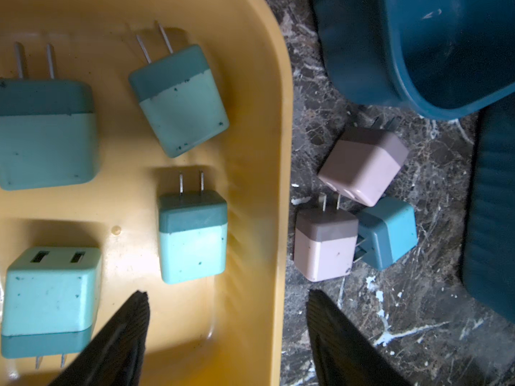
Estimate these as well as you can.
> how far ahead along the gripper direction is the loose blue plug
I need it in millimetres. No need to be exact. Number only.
84
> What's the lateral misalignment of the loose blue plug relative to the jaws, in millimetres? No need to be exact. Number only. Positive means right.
+126
